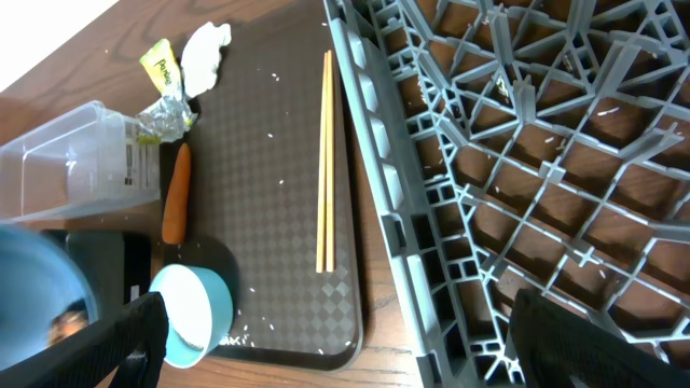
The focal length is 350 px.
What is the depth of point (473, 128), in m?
0.307
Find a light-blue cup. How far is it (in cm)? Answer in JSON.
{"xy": [190, 286], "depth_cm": 44.0}
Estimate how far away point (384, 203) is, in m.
0.244
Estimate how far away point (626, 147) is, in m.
0.232
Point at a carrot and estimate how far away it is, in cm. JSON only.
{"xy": [178, 192], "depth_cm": 47.0}
